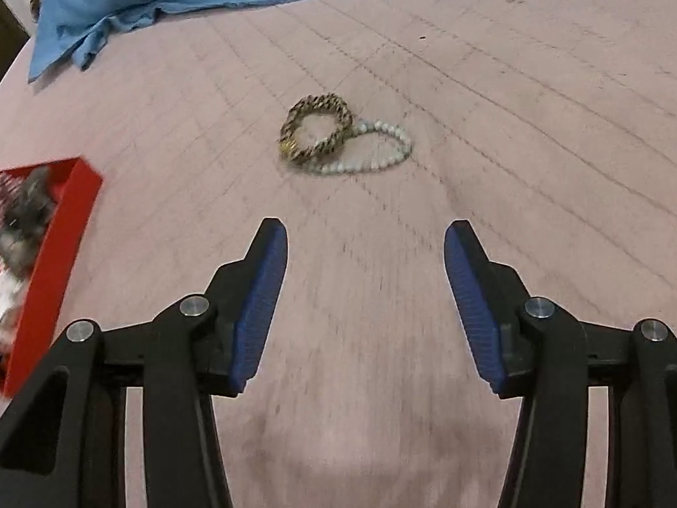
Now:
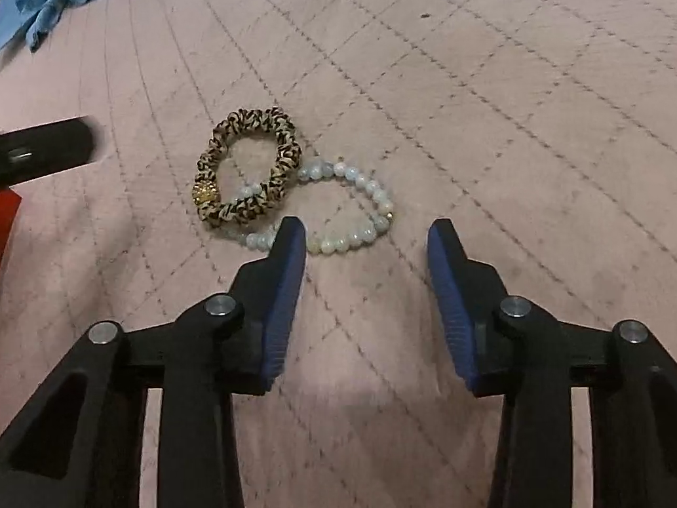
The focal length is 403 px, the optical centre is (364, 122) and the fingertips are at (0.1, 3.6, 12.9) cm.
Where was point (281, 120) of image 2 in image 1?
[338, 100]
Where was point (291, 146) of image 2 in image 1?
[346, 114]
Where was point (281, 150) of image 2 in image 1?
[339, 117]
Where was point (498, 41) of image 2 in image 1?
[468, 50]
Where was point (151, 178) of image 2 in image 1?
[239, 145]
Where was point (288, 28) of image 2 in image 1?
[330, 47]
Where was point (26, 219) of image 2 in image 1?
[113, 190]
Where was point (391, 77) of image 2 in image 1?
[403, 73]
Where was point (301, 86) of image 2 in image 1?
[346, 82]
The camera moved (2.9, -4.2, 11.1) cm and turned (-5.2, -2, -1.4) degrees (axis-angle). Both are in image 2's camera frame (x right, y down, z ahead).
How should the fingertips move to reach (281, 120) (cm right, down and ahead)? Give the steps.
In image 1: (338, 100)
Lens distortion: small
Corrected for the turn = (338, 100) rotated by (5.2, 2, 1.4) degrees = (353, 63)
Parallax in x = 353 - 281 = 72 px
Pixels from centre = 353 - 364 = -11 px
Depth = (focal length × move right - pixels from centre × move ahead) / parallax = (403 × 2.9 - (-11) × 11.1) / 72 = (1168.7 - (-122.1)) / 72 = 1290.8 / 72 = 17.9 cm
Right of the camera = (x - centre x) × depth / focal length = (281 - 364) × 17.9 / 403 = -3.7 cm
Down from the camera = (y - centre y) × depth / focal length = (120 - 122) × 17.9 / 403 = -0.1 cm
From the fingertips = (right, down, depth) - fingertips = (-3.7, -0.1, 17.9) - (0.1, 3.6, 12.9) = (-3.8, -3.7, 5.0) cm
If I closed now, would that point be between the fingertips? no
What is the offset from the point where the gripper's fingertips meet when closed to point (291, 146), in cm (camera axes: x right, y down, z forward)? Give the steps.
In image 1: (346, 114)
Lens distortion: small
Corrected for the turn = (346, 114) rotated by (5.2, 2, 1.4) degrees = (361, 77)
Parallax in x = 361 - 291 = 70 px
Pixels from centre = 361 - 364 = -3 px
Depth = (focal length × move right - pixels from centre × move ahead) / parallax = (403 × 2.9 - (-3) × 11.1) / 70 = (1168.7 - (-33.3)) / 70 = 1202 / 70 = 17.2 cm
Right of the camera = (x - centre x) × depth / focal length = (291 - 364) × 17.2 / 403 = -3.1 cm
Down from the camera = (y - centre y) × depth / focal length = (146 - 122) × 17.2 / 403 = 1.0 cm
From the fingertips = (right, down, depth) - fingertips = (-3.1, 1.0, 17.2) - (0.1, 3.6, 12.9) = (-3.2, -2.6, 4.3) cm
If I closed now, would that point be between the fingertips? no
